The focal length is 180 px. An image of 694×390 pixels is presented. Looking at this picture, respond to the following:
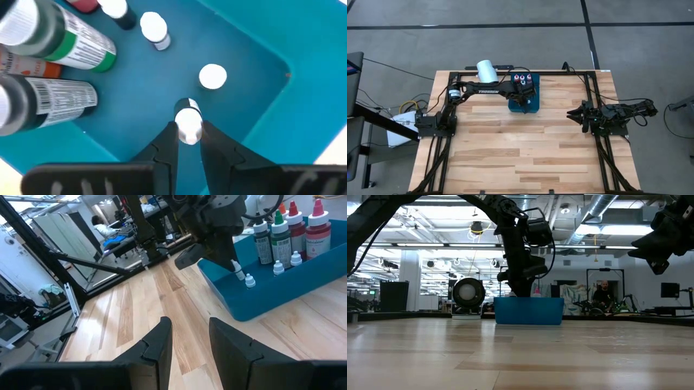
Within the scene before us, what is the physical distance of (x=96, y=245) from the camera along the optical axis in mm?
4526

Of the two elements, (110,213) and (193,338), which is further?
(110,213)

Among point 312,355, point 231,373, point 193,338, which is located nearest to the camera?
point 231,373

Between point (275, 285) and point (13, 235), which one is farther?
point (13, 235)

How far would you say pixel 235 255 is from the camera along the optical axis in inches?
13.81

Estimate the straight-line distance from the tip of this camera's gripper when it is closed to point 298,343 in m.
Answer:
0.216

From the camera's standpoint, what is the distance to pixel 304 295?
300 mm

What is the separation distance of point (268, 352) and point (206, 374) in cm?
22.5

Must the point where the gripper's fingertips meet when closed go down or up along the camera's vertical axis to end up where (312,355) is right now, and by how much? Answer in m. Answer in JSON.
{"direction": "down", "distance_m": 0.061}

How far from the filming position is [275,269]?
12.85 inches

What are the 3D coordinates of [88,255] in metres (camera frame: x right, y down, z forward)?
(-2.166, -0.959, 4.399)

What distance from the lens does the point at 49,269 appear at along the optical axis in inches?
26.52

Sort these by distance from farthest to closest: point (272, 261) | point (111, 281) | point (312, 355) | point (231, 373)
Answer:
point (111, 281) > point (272, 261) > point (312, 355) > point (231, 373)

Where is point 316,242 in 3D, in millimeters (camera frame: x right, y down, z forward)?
(255, -91, 310)

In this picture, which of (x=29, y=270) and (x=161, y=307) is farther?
(x=29, y=270)

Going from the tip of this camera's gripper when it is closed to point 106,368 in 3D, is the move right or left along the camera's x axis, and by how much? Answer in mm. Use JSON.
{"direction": "left", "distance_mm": 24}

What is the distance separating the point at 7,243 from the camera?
339.3cm

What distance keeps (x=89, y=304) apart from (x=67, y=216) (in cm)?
435.6

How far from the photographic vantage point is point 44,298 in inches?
149.66

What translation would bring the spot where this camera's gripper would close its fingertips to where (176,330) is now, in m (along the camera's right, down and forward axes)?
(-0.004, 0.060, 0.261)

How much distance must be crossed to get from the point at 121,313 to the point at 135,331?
5.00 inches

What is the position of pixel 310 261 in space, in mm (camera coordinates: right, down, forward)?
(206, -48, 261)

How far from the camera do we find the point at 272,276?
1.220 feet

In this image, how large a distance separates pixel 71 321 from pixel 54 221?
423.9cm

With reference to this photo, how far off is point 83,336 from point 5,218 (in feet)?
1.562

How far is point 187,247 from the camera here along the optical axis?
763mm

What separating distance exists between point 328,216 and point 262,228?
0.105 metres
